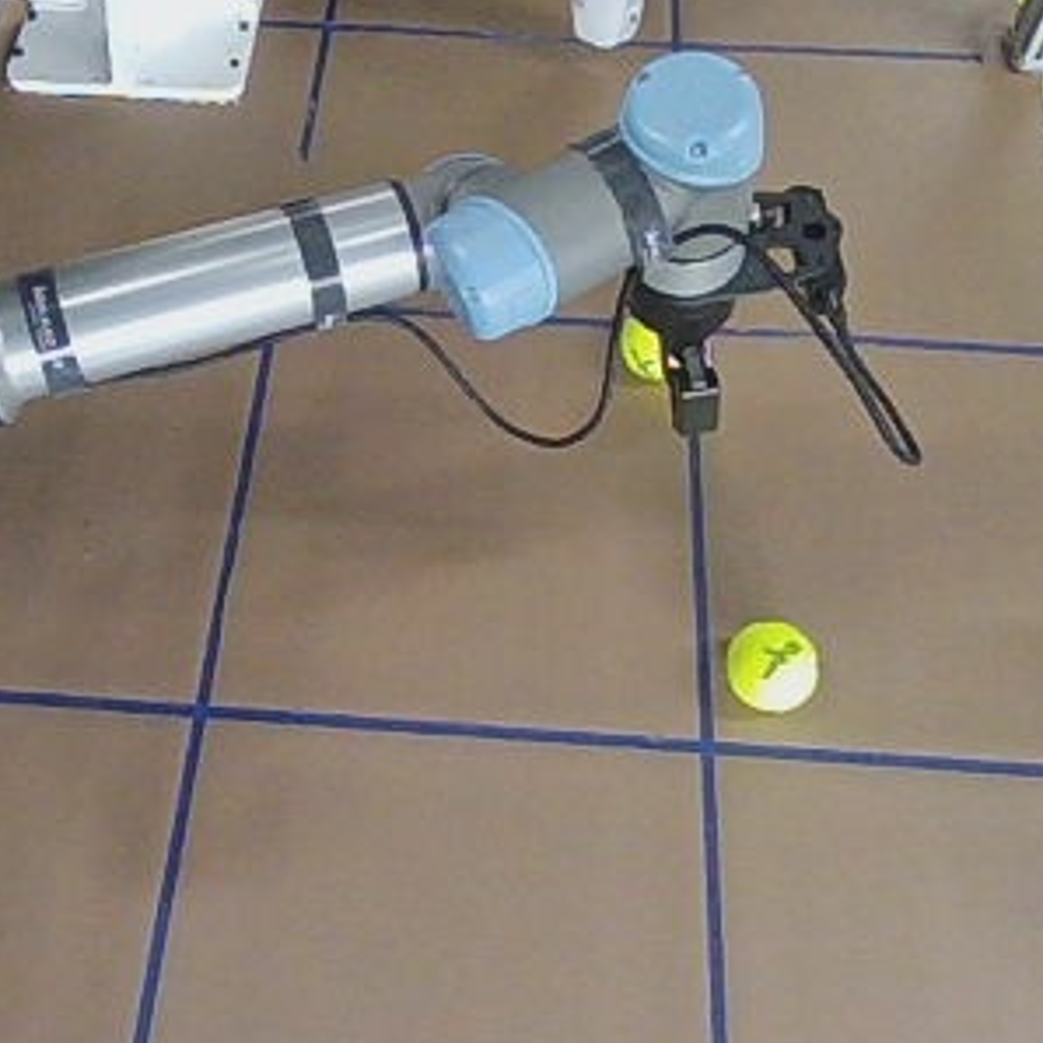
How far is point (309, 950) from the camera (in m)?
0.925
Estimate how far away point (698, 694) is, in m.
1.032
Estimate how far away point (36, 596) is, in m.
1.078
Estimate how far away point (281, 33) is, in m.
1.471
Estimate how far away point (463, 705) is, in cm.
102.3
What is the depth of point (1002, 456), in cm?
115.4
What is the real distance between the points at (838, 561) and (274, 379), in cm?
52.5
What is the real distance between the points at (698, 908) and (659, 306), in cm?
45.0
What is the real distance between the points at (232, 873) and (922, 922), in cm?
50.2
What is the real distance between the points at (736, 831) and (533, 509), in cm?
30.6
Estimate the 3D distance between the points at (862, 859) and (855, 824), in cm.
2.6
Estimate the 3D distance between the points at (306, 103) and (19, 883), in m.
0.818
